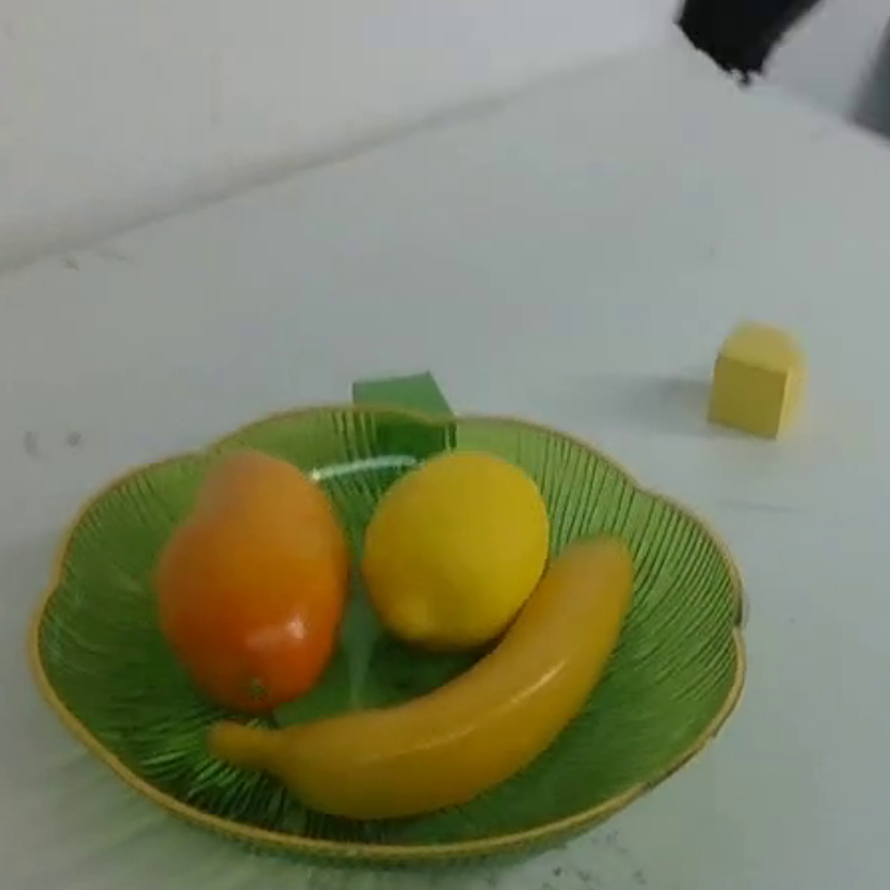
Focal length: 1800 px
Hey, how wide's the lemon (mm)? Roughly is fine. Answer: About 62 millimetres, judging by the image.
